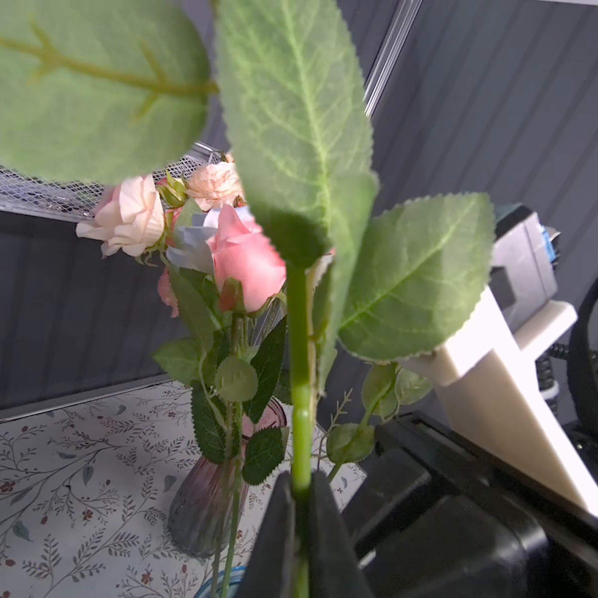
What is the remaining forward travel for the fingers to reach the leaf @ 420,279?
9 millimeters.

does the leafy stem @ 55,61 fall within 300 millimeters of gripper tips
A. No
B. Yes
B.

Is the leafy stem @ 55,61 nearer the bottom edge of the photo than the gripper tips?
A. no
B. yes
A.

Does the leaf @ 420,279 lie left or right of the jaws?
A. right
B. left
A.

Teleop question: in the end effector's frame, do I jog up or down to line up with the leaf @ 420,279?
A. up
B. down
A.

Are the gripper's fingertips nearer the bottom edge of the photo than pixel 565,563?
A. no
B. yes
A.

